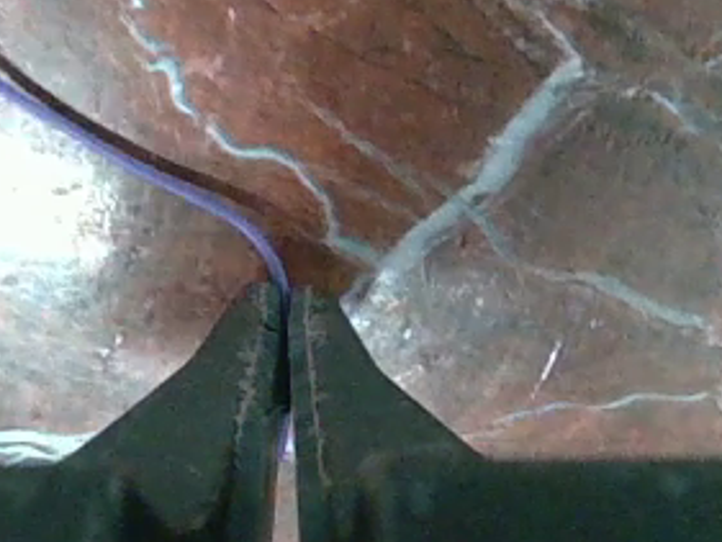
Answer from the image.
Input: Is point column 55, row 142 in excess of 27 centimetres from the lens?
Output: no
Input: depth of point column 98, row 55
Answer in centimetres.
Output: About 13.5 centimetres.
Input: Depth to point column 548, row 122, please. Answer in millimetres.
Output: The camera is 147 millimetres from point column 548, row 122.
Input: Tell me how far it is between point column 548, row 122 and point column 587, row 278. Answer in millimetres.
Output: 27 millimetres
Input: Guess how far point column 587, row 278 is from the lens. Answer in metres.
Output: Looks like 0.160 metres.
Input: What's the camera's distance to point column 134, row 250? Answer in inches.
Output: Somewhere near 5.9 inches.
